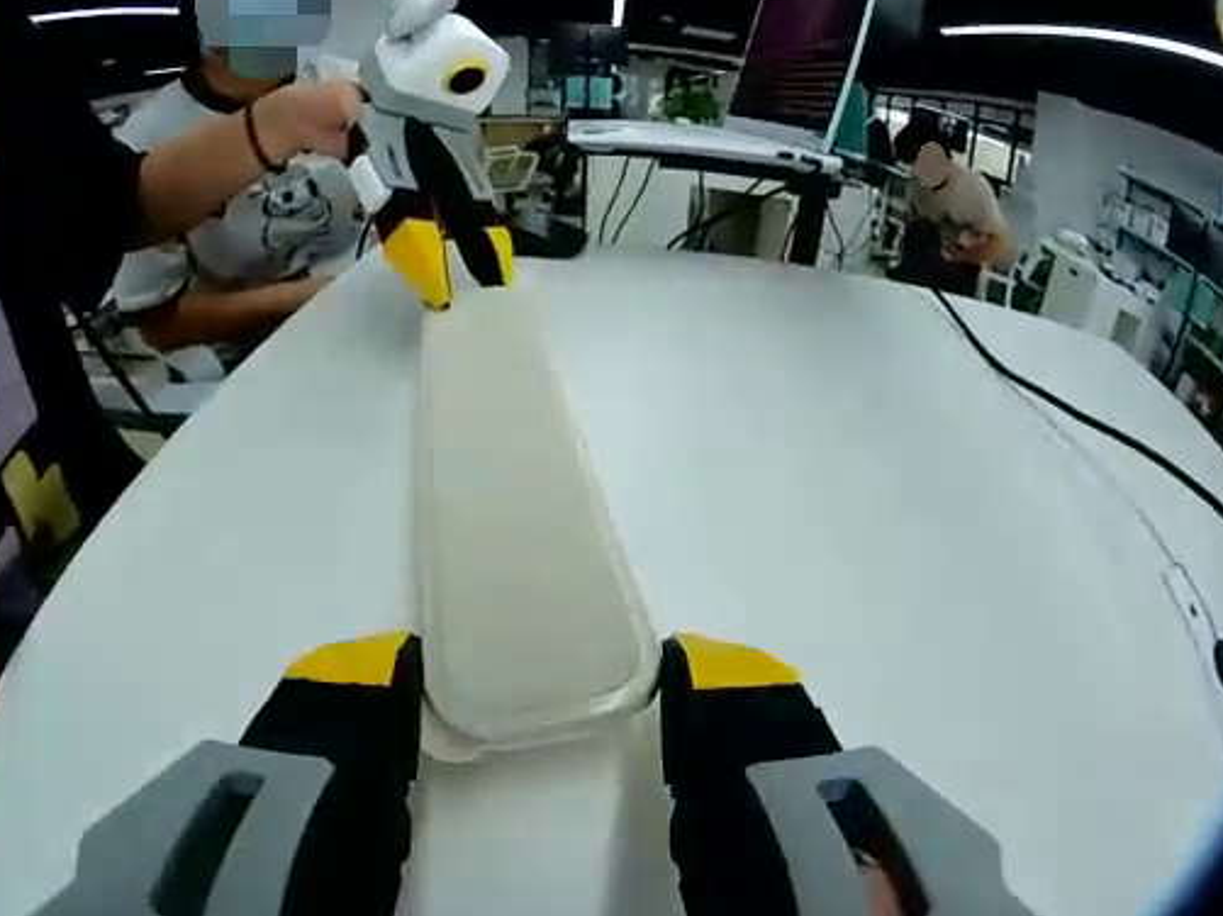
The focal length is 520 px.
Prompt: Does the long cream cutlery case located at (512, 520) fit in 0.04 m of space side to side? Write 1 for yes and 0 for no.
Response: 0

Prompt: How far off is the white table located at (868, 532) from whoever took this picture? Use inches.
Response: 6.9 in

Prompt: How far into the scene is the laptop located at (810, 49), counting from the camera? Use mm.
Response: 403 mm

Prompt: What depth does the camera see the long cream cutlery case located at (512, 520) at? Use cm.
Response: 14.0 cm

